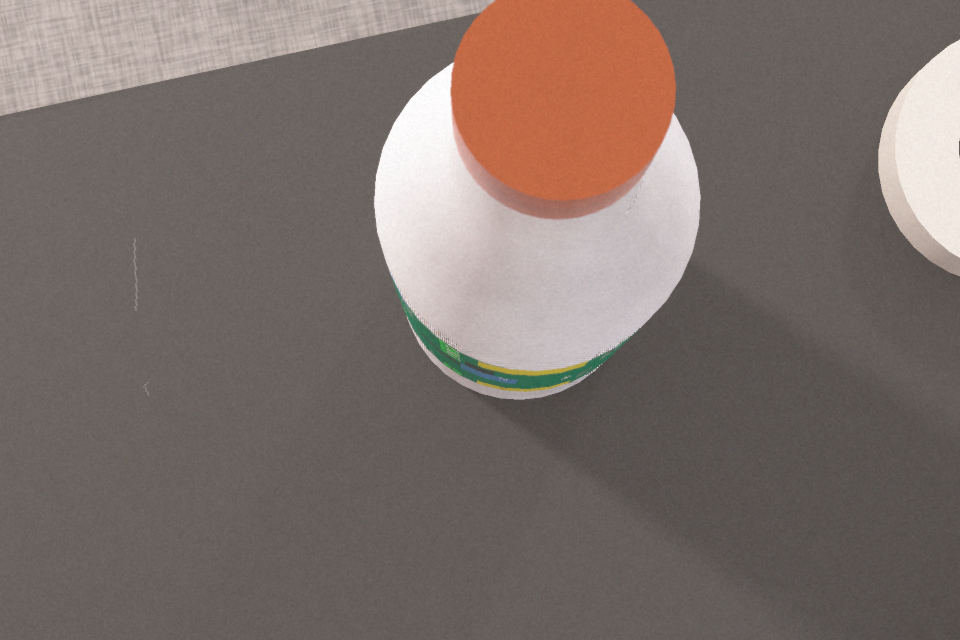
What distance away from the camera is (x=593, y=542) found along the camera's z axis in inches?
18.27

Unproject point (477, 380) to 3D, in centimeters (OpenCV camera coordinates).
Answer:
(-0.1, 1.4, 41.7)

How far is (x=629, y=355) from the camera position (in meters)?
0.469

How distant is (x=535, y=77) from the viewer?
0.240m

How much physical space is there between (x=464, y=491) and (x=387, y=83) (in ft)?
0.356

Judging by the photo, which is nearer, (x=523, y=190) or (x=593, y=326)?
(x=523, y=190)

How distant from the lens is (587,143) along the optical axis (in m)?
0.239

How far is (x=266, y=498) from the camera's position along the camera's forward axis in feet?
1.525

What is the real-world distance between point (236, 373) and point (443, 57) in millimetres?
99

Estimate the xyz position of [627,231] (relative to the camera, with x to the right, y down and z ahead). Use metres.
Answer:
(0.024, -0.014, 0.296)

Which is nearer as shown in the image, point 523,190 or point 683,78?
point 523,190

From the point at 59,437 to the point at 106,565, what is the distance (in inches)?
1.38

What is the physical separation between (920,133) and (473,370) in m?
0.143

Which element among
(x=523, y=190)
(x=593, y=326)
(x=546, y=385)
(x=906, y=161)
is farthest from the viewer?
(x=906, y=161)

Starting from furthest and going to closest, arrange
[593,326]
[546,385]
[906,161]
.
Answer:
[906,161] > [546,385] > [593,326]

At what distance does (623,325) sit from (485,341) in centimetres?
2.5

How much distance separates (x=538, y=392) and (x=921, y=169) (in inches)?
4.42

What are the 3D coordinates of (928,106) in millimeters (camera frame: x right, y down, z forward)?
(113, -54, 456)

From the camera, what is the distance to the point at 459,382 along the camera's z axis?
46.3 cm

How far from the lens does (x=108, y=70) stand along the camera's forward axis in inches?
46.07

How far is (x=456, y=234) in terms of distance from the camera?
0.299 meters

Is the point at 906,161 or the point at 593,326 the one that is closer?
the point at 593,326

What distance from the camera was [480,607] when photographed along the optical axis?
0.462 metres
